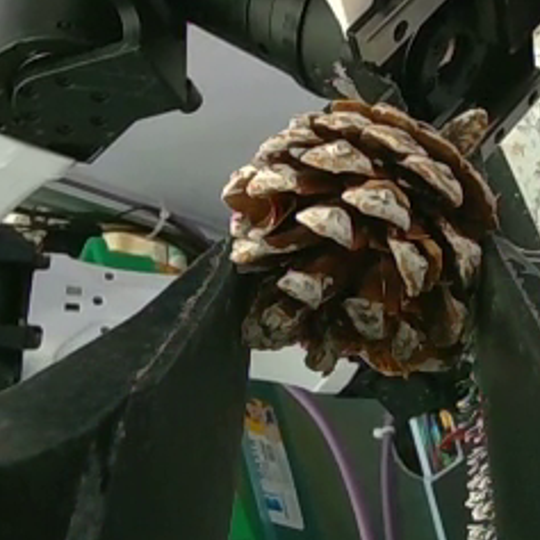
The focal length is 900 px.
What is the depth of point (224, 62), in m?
0.801
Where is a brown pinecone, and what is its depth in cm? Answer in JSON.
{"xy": [363, 208], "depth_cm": 13.2}
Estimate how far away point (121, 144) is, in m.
0.847
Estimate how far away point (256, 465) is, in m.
0.105
